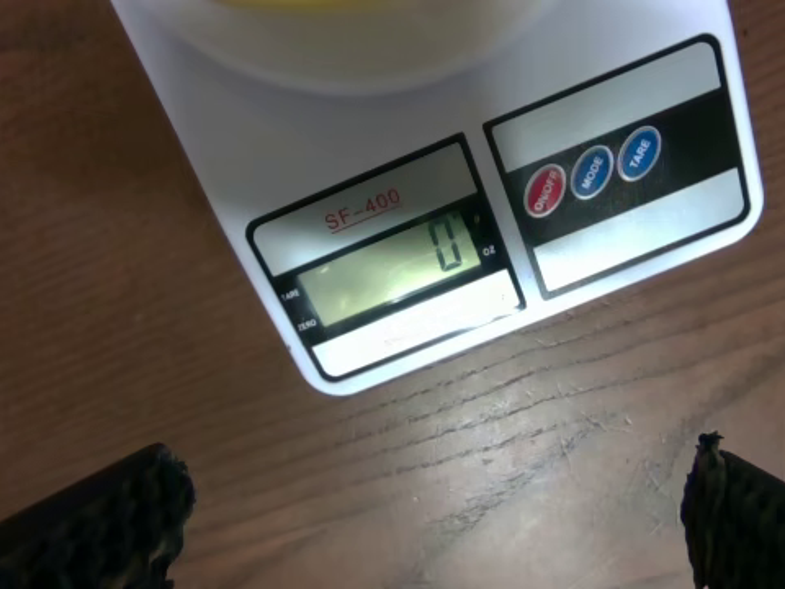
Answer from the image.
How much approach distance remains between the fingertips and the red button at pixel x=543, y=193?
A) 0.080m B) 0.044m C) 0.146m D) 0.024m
A
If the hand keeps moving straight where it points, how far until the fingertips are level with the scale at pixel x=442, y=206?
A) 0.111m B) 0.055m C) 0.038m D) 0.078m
D
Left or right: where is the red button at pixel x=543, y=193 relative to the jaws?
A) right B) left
A
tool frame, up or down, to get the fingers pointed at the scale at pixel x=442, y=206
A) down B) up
B
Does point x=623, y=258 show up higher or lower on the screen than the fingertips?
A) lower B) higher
B
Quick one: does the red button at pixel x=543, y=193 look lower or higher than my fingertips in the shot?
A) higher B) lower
A
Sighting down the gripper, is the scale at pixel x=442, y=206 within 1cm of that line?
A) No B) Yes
A
